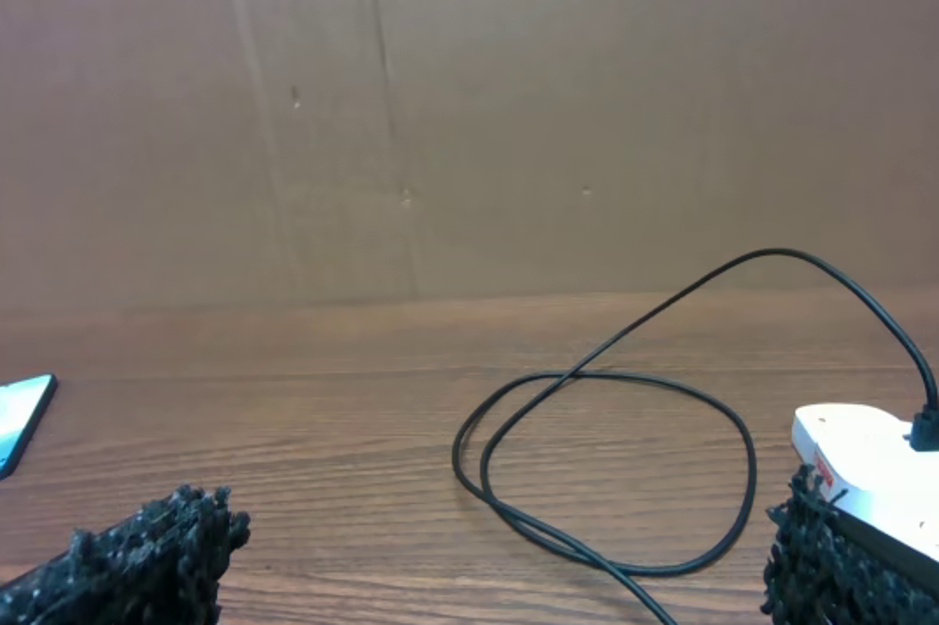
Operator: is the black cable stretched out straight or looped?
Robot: looped
Operator: the point at <906, 484> less than 0.4 meters from the end effector fingertips
(yes/no)
Robot: Yes.
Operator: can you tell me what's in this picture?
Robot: a black cable lies looped on a wooden surface, running to a white object on the right, with a lit-up phone-like device on the left and two dark, rough gripper fingers at the bottom.
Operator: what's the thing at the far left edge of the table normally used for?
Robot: it looks like a phone, which is used for calls, messages and apps.
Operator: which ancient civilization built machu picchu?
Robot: the inca
